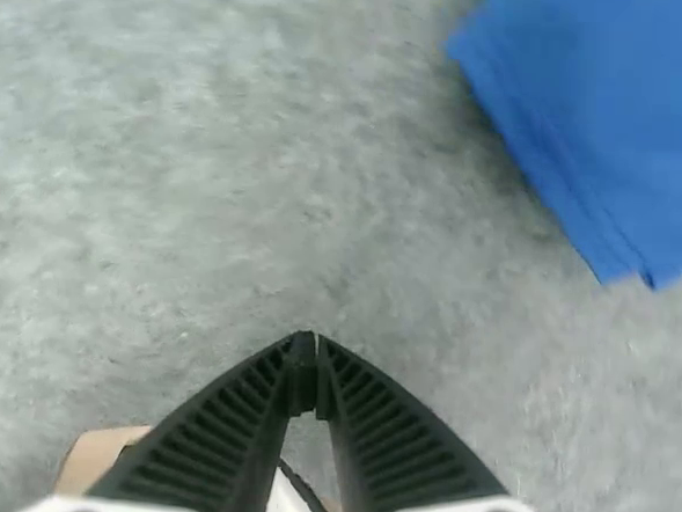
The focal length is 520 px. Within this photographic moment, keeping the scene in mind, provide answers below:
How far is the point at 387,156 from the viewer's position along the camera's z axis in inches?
8.67

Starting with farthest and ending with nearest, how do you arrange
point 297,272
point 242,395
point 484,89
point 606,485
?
point 606,485 → point 297,272 → point 484,89 → point 242,395

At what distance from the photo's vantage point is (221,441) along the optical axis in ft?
0.31

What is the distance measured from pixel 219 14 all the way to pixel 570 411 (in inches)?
9.13

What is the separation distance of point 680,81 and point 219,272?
7.69 inches

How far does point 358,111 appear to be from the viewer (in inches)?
8.52

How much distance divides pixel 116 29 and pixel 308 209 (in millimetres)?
101

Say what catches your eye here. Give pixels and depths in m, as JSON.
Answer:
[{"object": "flat blue fabric shirt", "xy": [603, 114], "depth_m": 0.196}]

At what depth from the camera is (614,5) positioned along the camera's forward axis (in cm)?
18.9

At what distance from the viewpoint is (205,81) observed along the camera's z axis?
210 mm

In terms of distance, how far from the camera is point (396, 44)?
0.21 m

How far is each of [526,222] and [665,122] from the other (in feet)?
0.21

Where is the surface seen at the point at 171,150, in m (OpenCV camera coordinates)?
(-0.068, -0.043, 0.214)

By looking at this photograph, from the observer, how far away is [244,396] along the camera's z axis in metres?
0.11

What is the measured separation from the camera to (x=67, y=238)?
0.22 m

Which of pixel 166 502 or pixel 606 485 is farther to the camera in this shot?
pixel 606 485

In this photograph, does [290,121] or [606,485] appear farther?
[606,485]

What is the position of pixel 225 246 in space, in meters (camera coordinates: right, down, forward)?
(-0.049, -0.004, 0.221)
